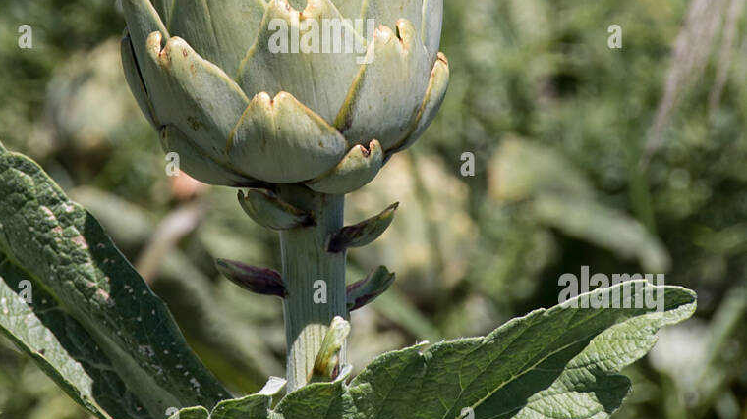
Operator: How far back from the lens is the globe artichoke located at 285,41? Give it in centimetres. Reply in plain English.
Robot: Somewhere near 54.7 cm.
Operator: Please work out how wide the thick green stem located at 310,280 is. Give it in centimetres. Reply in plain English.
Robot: Probably around 1.8 cm.
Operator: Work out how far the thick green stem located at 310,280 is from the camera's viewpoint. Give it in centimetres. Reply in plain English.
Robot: It's about 58.8 cm away.
